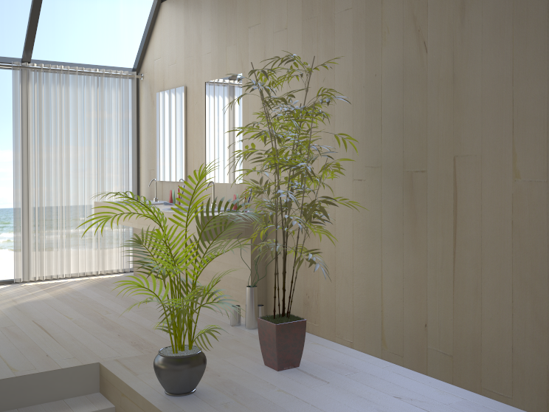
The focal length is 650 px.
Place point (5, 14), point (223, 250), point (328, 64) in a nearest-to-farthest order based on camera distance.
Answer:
point (223, 250) → point (328, 64) → point (5, 14)

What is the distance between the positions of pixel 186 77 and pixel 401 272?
10.4 ft

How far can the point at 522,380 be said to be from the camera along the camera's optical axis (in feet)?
9.74

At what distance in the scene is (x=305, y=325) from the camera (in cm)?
365

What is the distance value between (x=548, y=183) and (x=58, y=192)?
4986mm

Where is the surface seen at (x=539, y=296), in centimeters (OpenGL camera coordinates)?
(118, -40, -287)

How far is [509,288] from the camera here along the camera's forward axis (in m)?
3.01

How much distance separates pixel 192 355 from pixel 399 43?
199cm

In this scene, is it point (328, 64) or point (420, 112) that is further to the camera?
point (328, 64)

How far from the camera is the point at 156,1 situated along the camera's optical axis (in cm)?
638

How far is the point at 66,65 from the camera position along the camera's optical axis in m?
6.58

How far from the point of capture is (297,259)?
3.54m

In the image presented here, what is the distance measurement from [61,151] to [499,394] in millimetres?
4826

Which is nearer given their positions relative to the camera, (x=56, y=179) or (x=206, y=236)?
(x=206, y=236)

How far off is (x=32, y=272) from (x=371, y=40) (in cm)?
423

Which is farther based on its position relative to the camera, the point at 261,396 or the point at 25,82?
the point at 25,82

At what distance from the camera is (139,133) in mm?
6975

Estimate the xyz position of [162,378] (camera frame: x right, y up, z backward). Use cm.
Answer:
(-53, -82, -320)

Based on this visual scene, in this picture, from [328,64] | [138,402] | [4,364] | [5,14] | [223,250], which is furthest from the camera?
[5,14]

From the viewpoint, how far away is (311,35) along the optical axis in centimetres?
428

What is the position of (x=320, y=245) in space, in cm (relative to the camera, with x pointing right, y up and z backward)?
(30, -26, -427)

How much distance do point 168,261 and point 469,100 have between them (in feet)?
5.51

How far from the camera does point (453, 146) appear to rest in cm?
326
